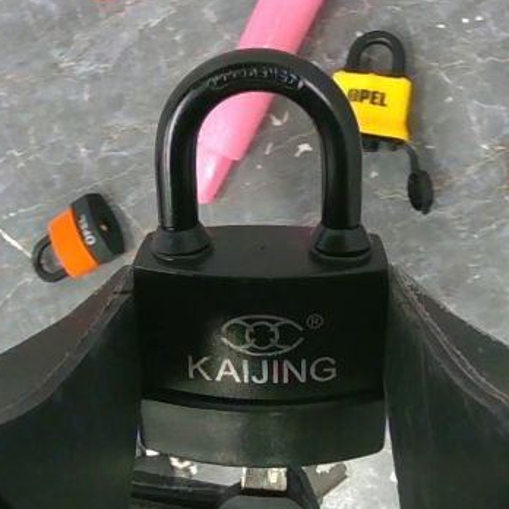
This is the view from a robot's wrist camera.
Operator: So that the arms' paths don't cross, which object should the right-hand arm in the image handle, the orange-and-black lock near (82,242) or the padlock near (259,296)?
Robot: the padlock
Operator: Suppose you list the objects from nearest to farthest relative to the camera. Is the padlock listed earlier than the orange-and-black lock?
Robot: yes
Operator: Pulled directly away from the camera, would the padlock lead the way ahead of the orange-and-black lock?
Robot: no
Operator: If the two vertical halves of the frame changed places, would the orange-and-black lock be found to the right of the centre line?
Robot: yes
